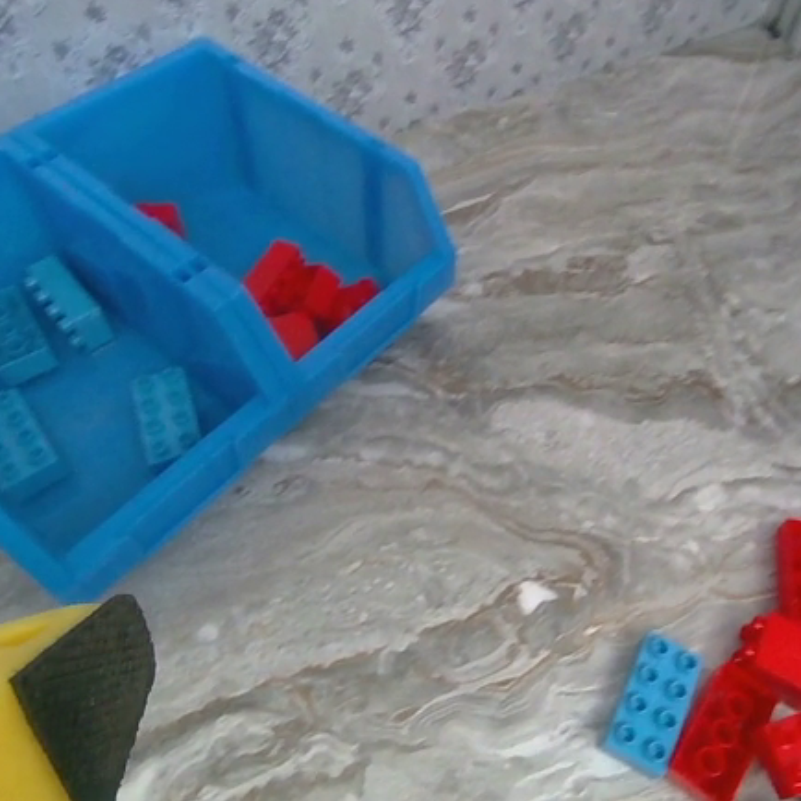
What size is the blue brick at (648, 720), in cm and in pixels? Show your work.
True size ≈ 6.4 cm
Opposite edges: (632, 764), (676, 644)
Size in the image = √((676 - 632)² + (764 - 644)²) = 128 px
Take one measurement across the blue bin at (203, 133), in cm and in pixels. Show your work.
True size ≈ 24.6 cm
Opposite edges: (4, 137), (272, 440)
Size in the image = √((272 - 4)² + (440 - 137)²) = 405 px
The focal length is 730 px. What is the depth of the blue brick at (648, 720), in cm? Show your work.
Depth = focal length · true size / size in the image = 730 · 6.4 / 128 = 36.5 cm
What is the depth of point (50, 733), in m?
0.075
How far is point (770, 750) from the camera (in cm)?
34.0
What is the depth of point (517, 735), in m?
0.372
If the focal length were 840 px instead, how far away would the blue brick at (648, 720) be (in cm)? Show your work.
Depth = focal length · true size / size in the image = 840 · 6.4 / 128 = 42.0 cm
